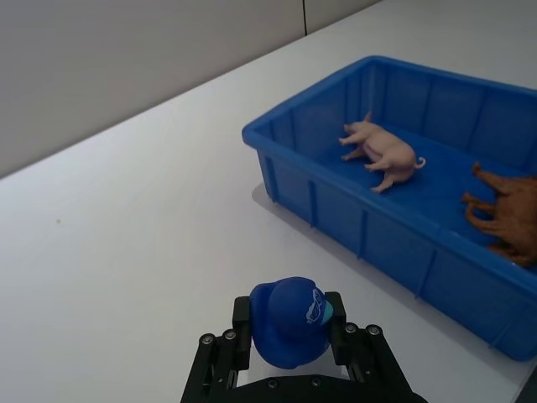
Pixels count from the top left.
- Give me the depth of the blue doll. Answer in millimetres.
= 151
- How wide does the hand have to open to take the blue doll, in millimetres?
= 39
